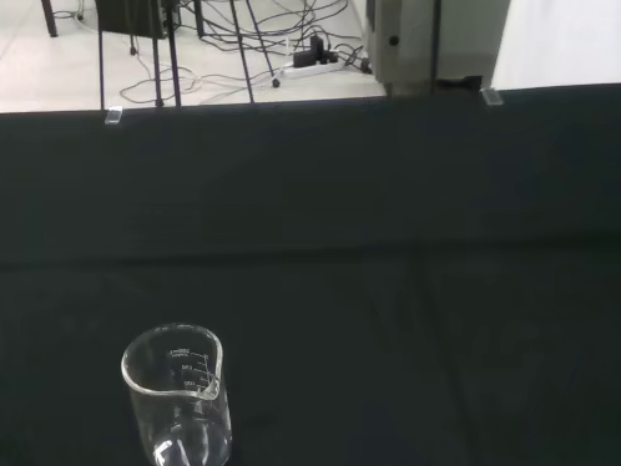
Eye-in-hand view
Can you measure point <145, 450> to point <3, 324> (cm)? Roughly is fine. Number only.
22
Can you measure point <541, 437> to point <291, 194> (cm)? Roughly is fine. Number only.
38
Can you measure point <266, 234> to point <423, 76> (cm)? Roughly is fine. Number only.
181
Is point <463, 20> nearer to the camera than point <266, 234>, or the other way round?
point <266, 234>
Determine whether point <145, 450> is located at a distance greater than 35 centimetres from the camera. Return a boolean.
True
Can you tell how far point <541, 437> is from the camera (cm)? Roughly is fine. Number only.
57
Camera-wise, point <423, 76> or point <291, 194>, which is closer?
point <291, 194>
